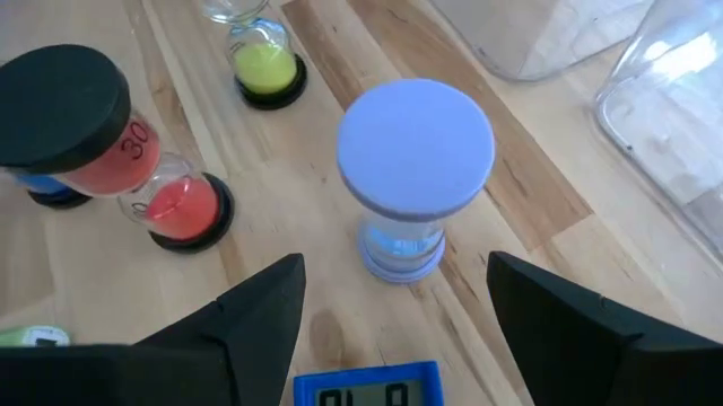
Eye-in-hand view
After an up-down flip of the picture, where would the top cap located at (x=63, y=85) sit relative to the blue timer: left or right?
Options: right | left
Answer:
left
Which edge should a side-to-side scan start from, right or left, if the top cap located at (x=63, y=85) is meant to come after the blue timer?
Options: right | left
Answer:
right
